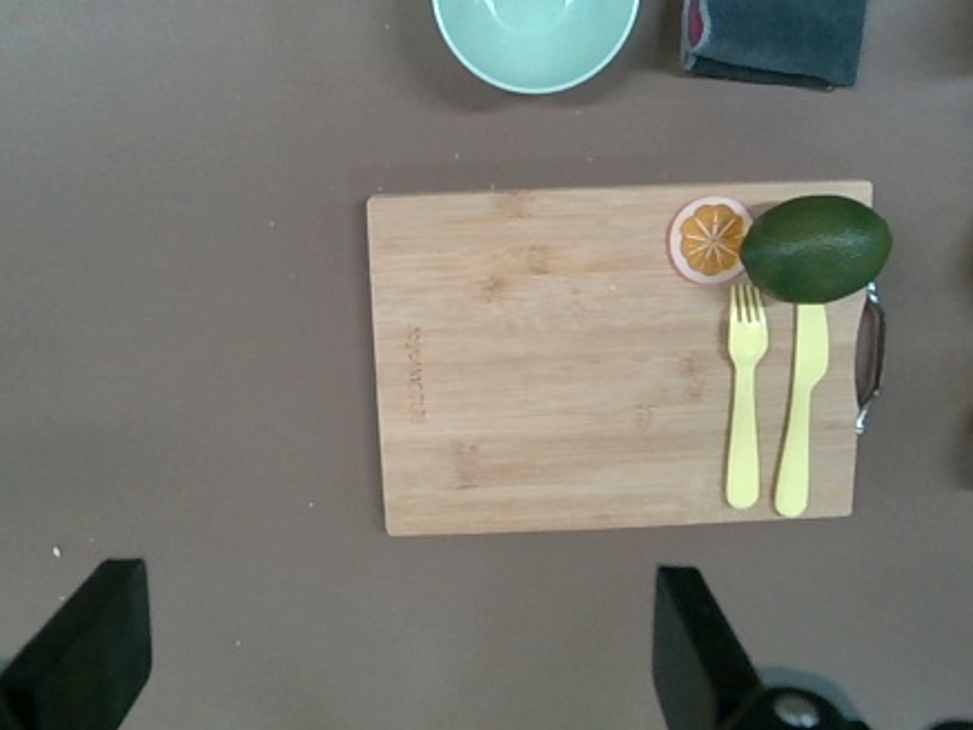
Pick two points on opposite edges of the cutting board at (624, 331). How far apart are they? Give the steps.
Real size ≈ 23.7 cm
Opposite edges: (619, 188), (632, 526)
Size in the image = √((632 - 619)² + (526 - 188)²) = 338 px
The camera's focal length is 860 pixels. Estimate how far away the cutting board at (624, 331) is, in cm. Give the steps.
Depth = focal length · real size / size in the image = 860 · 23.7 / 338 = 60.3 cm
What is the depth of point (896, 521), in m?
0.615
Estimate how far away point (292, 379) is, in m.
0.592
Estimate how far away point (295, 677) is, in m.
0.639
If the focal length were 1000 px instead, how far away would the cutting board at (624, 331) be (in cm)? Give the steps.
Depth = focal length · real size / size in the image = 1000 · 23.7 / 338 = 70.1 cm
